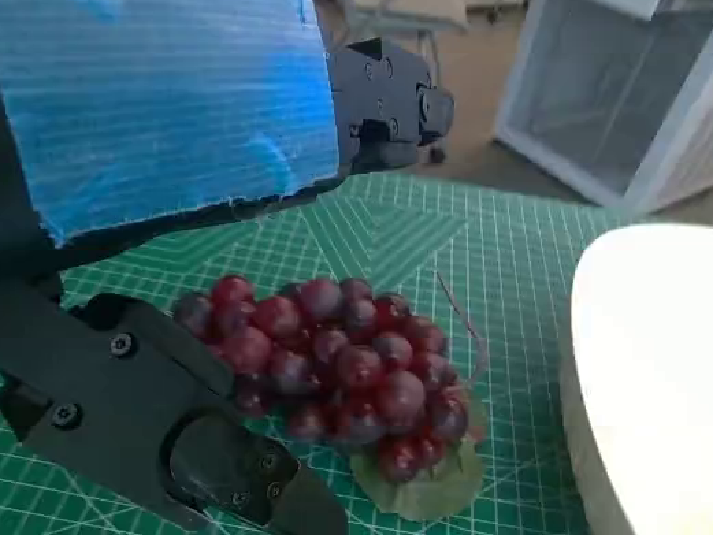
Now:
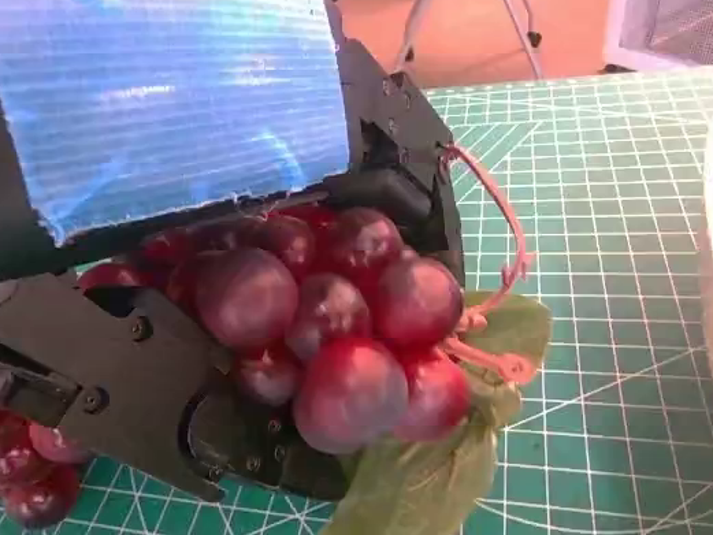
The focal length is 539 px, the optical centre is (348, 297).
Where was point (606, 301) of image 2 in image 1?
[505, 348]
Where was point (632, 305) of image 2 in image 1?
[518, 353]
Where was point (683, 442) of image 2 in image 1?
[537, 428]
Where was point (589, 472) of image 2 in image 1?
[491, 439]
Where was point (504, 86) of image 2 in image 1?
[447, 184]
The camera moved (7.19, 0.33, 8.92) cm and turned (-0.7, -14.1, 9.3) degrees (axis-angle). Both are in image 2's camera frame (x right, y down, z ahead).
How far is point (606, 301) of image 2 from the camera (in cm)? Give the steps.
In image 1: (505, 348)
Lens distortion: small
Corrected for the turn = (505, 348) rotated by (0.7, 14.1, -9.3) degrees = (669, 306)
Disparity in x = 669 - 606 = 63 px
Pixels from centre = 669 - 348 = 321 px
Depth = (focal length · move right - pixels from centre · move ahead) / disparity = (539 · 7.19 - 321 · 8.92) / 63 = (3875.41 - 2863.32) / 63 = 1012.09 / 63 = 16.1 cm
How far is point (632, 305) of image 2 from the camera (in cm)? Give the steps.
In image 1: (518, 353)
Lens distortion: small
Corrected for the turn = (518, 353) rotated by (0.7, 14.1, -9.3) degrees = (686, 309)
Disparity in x = 686 - 632 = 54 px
Pixels from centre = 686 - 348 = 338 px
Depth = (focal length · move right - pixels from centre · move ahead) / disparity = (539 · 7.19 - 338 · 8.92) / 54 = (3875.41 - 3014.96) / 54 = 860.45 / 54 = 15.9 cm
